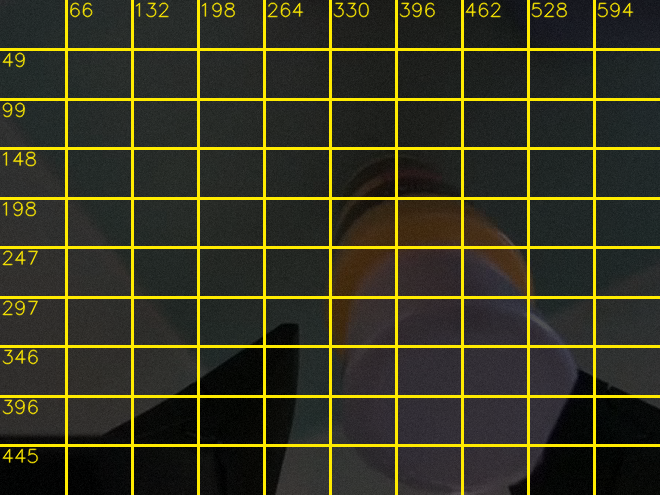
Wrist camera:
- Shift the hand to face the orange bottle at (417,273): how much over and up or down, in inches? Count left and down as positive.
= [0.0, -1.2]
